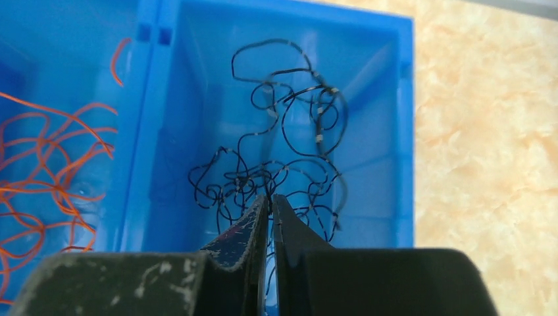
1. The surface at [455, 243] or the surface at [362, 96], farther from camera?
the surface at [455, 243]
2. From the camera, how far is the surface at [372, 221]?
184 millimeters
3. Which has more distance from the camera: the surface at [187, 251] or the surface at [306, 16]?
the surface at [187, 251]
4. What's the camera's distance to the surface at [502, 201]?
291 millimeters
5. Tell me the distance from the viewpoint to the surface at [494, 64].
318 millimeters
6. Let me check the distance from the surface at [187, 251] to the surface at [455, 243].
252 millimeters
